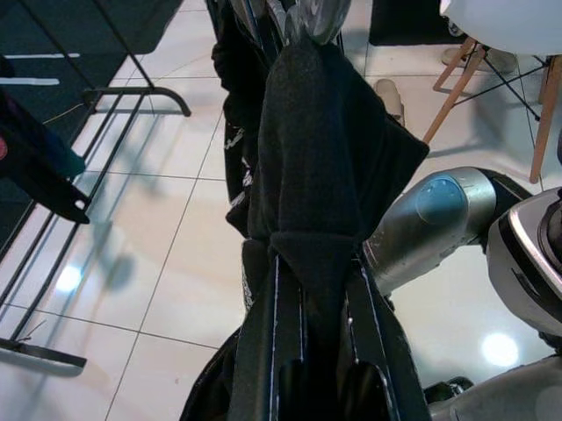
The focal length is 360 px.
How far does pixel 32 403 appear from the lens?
0.885m

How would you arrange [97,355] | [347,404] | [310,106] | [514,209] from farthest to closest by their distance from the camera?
1. [97,355]
2. [514,209]
3. [310,106]
4. [347,404]

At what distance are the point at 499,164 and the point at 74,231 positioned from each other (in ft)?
4.431

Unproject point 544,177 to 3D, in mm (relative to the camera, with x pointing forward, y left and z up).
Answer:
(1053, -780, 96)

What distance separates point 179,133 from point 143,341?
27.49 inches

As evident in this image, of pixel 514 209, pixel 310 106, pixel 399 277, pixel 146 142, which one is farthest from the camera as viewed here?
pixel 146 142

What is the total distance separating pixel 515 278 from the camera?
1.050 feet

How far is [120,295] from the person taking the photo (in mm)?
995

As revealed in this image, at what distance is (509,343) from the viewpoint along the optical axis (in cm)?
81.2

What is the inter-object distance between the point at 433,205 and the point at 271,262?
35.1cm

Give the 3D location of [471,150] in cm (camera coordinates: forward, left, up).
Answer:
(116.0, -61.7, 19.5)

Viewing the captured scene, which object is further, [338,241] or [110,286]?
[110,286]

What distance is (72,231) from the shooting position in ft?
3.662

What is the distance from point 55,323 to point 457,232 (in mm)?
1067

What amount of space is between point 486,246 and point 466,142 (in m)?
0.939

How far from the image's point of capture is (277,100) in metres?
0.097

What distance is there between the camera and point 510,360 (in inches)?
31.22

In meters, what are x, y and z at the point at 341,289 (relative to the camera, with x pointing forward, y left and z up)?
(0.074, -0.012, -0.017)

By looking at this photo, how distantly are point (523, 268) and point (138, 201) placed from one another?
3.551ft

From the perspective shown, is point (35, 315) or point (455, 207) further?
point (35, 315)

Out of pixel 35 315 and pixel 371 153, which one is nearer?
pixel 371 153

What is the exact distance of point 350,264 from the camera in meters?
0.079

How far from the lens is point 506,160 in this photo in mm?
1103
